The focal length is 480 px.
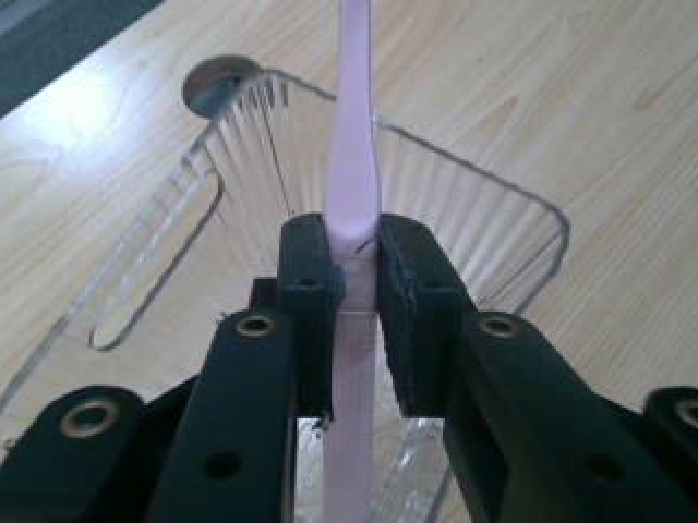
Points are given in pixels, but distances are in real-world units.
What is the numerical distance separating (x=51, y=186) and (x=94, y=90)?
67 millimetres

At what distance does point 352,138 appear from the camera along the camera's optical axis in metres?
0.11

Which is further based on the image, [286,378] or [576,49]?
[576,49]

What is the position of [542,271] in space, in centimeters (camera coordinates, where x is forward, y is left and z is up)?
(22.6, -9.0, -0.5)

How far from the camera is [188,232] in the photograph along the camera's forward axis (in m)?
0.23

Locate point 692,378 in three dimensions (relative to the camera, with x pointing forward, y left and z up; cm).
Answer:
(20.7, -14.4, -4.9)

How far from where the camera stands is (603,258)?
229 millimetres

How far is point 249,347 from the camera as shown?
0.07m

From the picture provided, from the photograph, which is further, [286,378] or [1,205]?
[1,205]

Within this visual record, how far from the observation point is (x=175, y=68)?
0.28m

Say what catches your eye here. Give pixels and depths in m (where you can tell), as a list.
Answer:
- clear ribbed plastic cup (470, 201)
- pink toothbrush (352, 164): 0.107 m

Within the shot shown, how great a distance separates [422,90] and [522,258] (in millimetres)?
111

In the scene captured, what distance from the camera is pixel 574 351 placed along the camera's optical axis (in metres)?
0.21

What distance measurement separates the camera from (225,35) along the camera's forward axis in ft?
0.94

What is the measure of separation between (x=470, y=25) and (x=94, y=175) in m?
0.23

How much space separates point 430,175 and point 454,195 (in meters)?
0.02

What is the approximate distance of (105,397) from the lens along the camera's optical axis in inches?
2.46

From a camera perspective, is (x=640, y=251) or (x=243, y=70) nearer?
(x=640, y=251)
